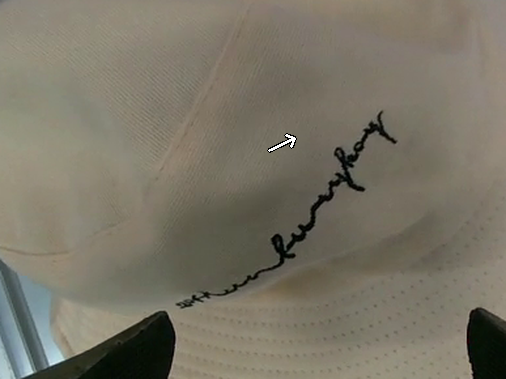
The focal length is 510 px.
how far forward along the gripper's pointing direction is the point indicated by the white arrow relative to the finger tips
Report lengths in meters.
0.02 meters.

